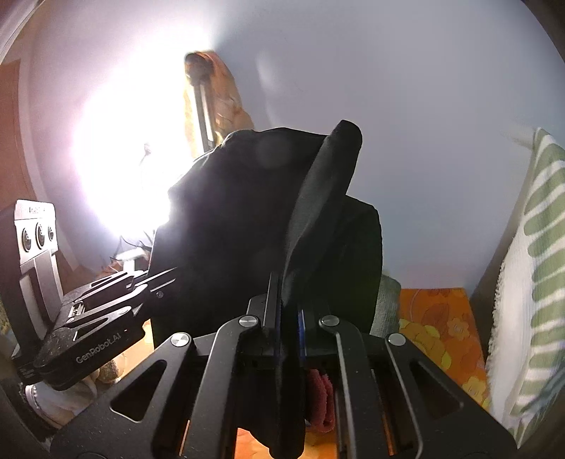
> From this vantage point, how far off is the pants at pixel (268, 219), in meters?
Depth: 0.14 m.
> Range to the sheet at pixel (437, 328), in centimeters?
Looks like 33 cm.
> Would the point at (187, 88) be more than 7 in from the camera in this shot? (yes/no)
yes
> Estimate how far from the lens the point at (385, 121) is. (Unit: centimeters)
About 27 cm from the camera.
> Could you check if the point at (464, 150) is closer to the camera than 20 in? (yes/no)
yes
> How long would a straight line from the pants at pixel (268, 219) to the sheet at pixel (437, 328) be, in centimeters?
Just about 44 cm.
